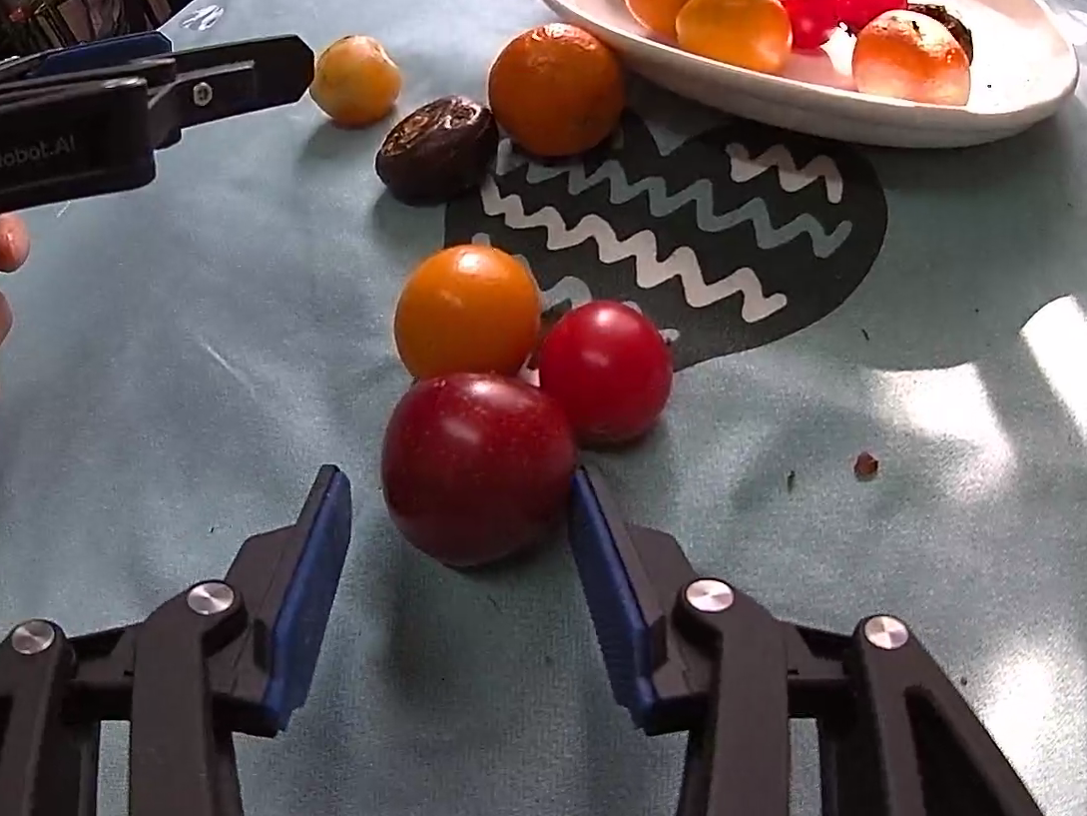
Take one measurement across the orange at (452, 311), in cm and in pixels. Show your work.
Real size ≈ 3.4 cm
Edge pixels: (394, 314), (540, 307)
Size in the image = √((540 - 394)² + (314 - 307)²) = 146 px
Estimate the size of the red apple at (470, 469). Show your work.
Real size ≈ 3.7 cm
Edge pixels: (381, 469), (573, 469)
Size in the image = 573 - 381 = 192 px
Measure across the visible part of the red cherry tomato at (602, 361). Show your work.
Real size ≈ 3.1 cm
Edge pixels: (567, 313), (649, 427)
Size in the image = √((649 - 567)² + (427 - 313)²) = 140 px
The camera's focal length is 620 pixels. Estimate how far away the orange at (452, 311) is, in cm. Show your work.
Depth = focal length · real size / size in the image = 620 · 3.4 / 146 = 14.4 cm
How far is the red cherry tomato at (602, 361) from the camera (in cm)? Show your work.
Depth = focal length · real size / size in the image = 620 · 3.1 / 140 = 13.7 cm
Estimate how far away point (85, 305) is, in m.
0.23
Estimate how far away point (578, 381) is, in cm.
12.6
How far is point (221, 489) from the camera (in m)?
0.16
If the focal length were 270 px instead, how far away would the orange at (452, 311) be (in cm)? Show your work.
Depth = focal length · real size / size in the image = 270 · 3.4 / 146 = 6.3 cm
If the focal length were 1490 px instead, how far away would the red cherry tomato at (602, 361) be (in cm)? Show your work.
Depth = focal length · real size / size in the image = 1490 · 3.1 / 140 = 33.0 cm
